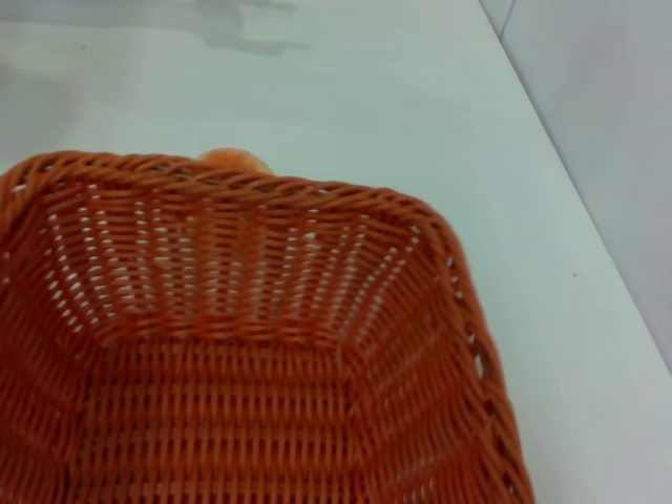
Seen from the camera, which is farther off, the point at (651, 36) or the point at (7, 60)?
The point at (7, 60)

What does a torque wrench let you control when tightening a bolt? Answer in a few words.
How tightly it's turned.

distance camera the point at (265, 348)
Approx. 13.0 inches

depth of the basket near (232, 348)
Approx. 12.9 inches

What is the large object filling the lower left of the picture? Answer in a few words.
A woven basket.

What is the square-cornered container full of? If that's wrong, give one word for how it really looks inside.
Empty

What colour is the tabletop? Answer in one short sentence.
The tabletop is white.

